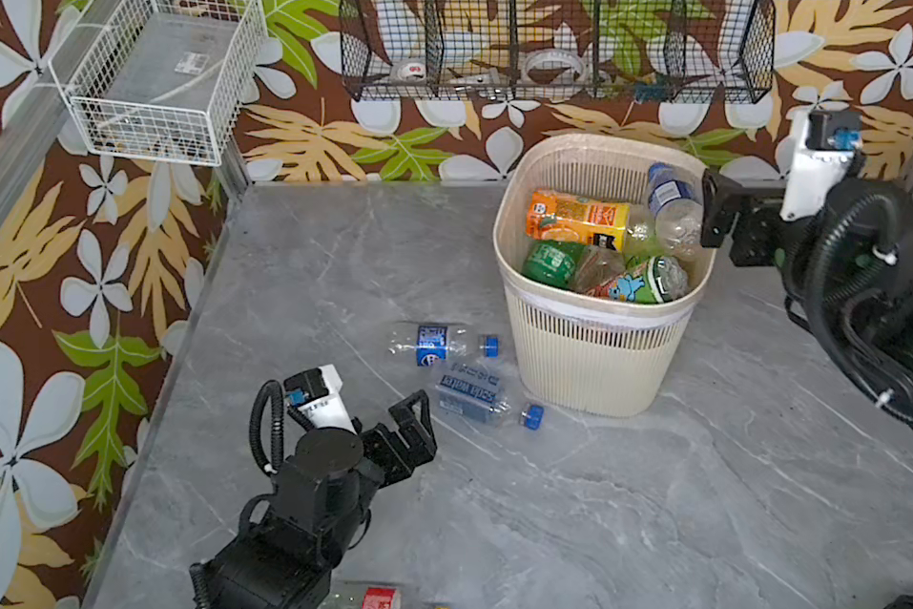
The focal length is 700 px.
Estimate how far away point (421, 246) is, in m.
1.139
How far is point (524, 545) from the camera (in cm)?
85.2
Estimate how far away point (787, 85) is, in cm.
110.3
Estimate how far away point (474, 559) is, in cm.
84.4
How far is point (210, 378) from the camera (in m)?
0.997
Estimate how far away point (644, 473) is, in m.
0.908
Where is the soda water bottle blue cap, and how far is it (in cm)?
(472, 391), 92.0 cm
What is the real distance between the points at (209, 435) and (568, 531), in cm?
49.5
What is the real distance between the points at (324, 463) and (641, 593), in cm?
44.3
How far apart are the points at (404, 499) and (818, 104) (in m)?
0.873
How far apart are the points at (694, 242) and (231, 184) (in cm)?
86.0
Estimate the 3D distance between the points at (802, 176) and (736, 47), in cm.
50.8
